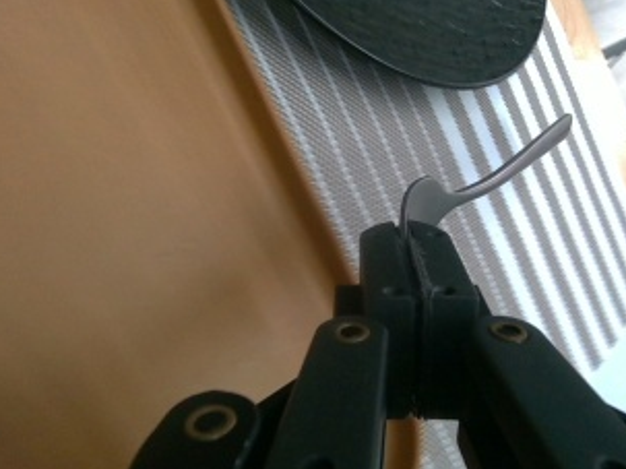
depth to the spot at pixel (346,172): 18 cm
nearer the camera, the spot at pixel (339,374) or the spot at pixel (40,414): the spot at pixel (339,374)
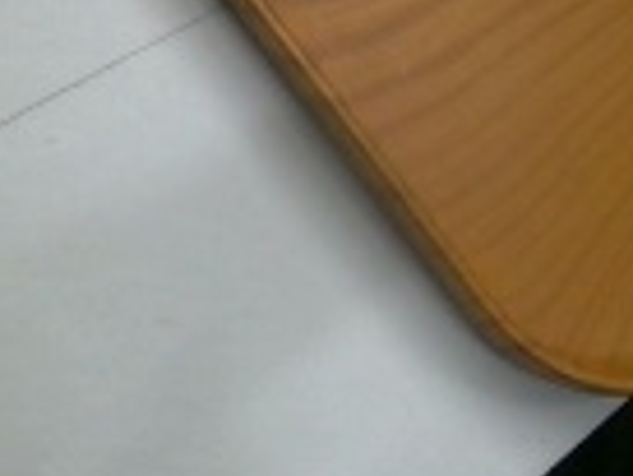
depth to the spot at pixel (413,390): 18 cm
